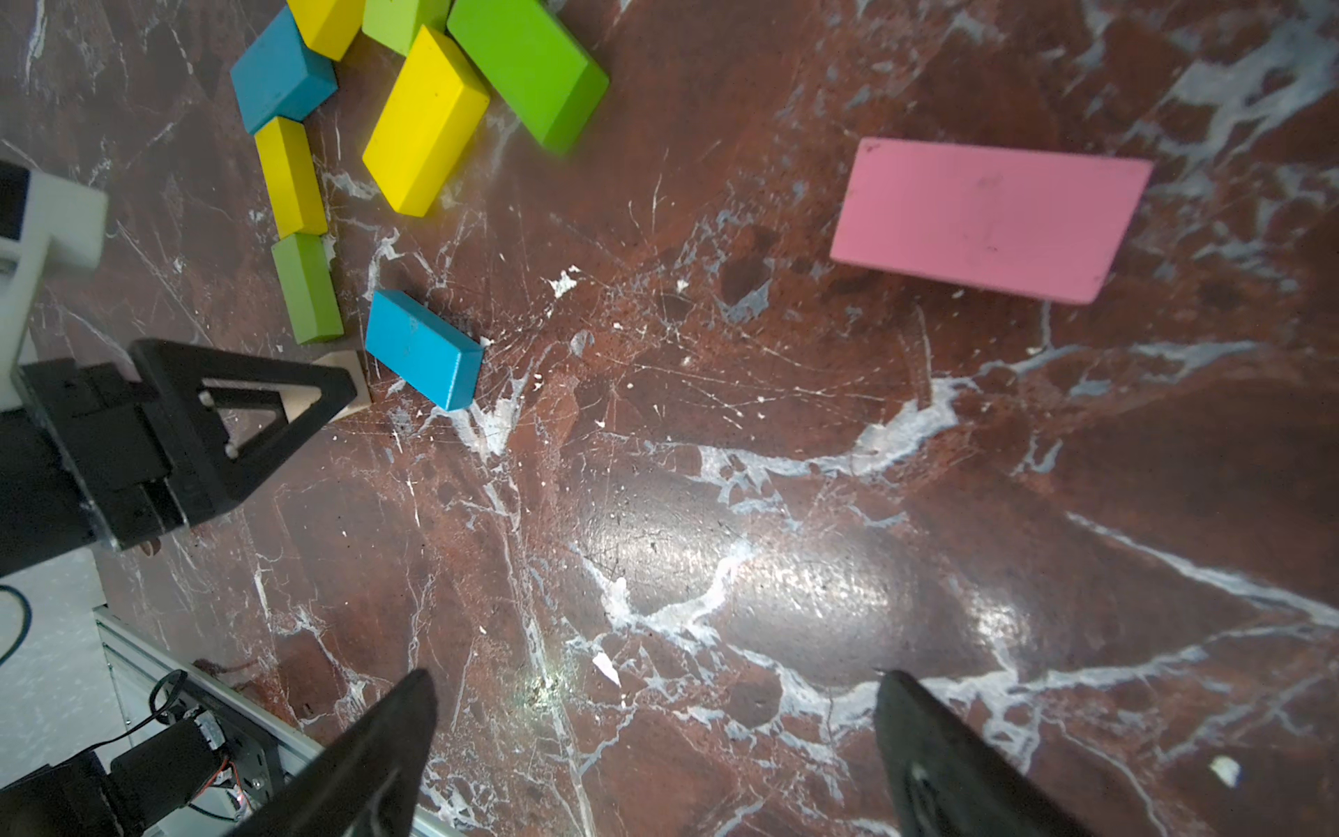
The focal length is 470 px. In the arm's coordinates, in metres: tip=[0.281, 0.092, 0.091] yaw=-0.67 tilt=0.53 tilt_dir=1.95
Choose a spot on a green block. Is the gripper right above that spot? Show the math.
Green block: pixel (513, 39)
Where the gripper would land: (764, 523)
Error right in the picture ≈ -0.092 m
Error up in the picture ≈ 0.156 m
Picture right, in the arm's axes = (cos(yaw), sin(yaw)) = (cos(-0.67), sin(-0.67)) = (0.784, -0.621)
Picture up, in the arm's axes = (-sin(yaw), cos(yaw)) = (0.621, 0.784)
Move = error right × picture right + error up × picture up = -0.092 × (0.784, -0.621) + 0.156 × (0.621, 0.784) = (0.025, 0.179) m
Goal = tip + move = (0.281, 0.092) + (0.025, 0.179) = (0.306, 0.271) m
Length of the move = √(0.025² + 0.179²) = 0.181 m
Lined up (within 0.02 m)? 0.181 ≥ 0.02, so no
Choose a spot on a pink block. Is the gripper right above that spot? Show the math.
Pink block: pixel (1001, 219)
Where the gripper would land: (764, 523)
Error right in the picture ≈ 0.056 m
Error up in the picture ≈ 0.090 m
Picture right, in the arm's axes = (cos(yaw), sin(yaw)) = (cos(-0.67), sin(-0.67)) = (0.784, -0.621)
Picture up, in the arm's axes = (-sin(yaw), cos(yaw)) = (0.621, 0.784)
Move = error right × picture right + error up × picture up = 0.056 × (0.784, -0.621) + 0.090 × (0.621, 0.784) = (0.100, 0.036) m
Goal = tip + move = (0.281, 0.092) + (0.100, 0.036) = (0.381, 0.128) m
Length of the move = √(0.100² + 0.036²) = 0.106 m
Lined up (within 0.02 m)? 0.106 ≥ 0.02, so no
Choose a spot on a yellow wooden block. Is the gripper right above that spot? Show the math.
Yellow wooden block: pixel (439, 94)
Where the gripper would land: (764, 523)
Error right in the picture ≈ -0.130 m
Error up in the picture ≈ 0.146 m
Picture right, in the arm's axes = (cos(yaw), sin(yaw)) = (cos(-0.67), sin(-0.67)) = (0.784, -0.621)
Picture up, in the arm's axes = (-sin(yaw), cos(yaw)) = (0.621, 0.784)
Move = error right × picture right + error up × picture up = -0.130 × (0.784, -0.621) + 0.146 × (0.621, 0.784) = (-0.011, 0.195) m
Goal = tip + move = (0.281, 0.092) + (-0.011, 0.195) = (0.270, 0.287) m
Length of the move = √((-0.011)² + 0.195²) = 0.195 m
Lined up (within 0.02 m)? 0.195 ≥ 0.02, so no
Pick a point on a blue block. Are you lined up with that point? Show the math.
Blue block: pixel (415, 344)
Where the gripper would land: (764, 523)
Error right in the picture ≈ -0.158 m
Error up in the picture ≈ 0.056 m
Picture right, in the arm's axes = (cos(yaw), sin(yaw)) = (cos(-0.67), sin(-0.67)) = (0.784, -0.621)
Picture up, in the arm's axes = (-sin(yaw), cos(yaw)) = (0.621, 0.784)
Move = error right × picture right + error up × picture up = -0.158 × (0.784, -0.621) + 0.056 × (0.621, 0.784) = (-0.089, 0.142) m
Goal = tip + move = (0.281, 0.092) + (-0.089, 0.142) = (0.192, 0.234) m
Length of the move = √((-0.089)² + 0.142²) = 0.168 m
Lined up (within 0.02 m)? 0.168 ≥ 0.02, so no
